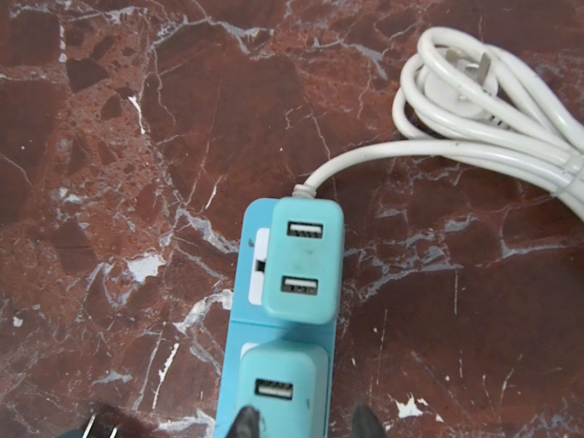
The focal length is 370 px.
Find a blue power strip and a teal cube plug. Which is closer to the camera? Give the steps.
Blue power strip: pixel (250, 334), depth ≈ 17.0 cm
Teal cube plug: pixel (305, 252), depth ≈ 12.8 cm
Comparison: 12.8 < 17.0
Closer to the camera: teal cube plug
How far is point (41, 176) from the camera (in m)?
0.230
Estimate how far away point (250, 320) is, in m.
0.171
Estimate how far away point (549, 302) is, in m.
0.189
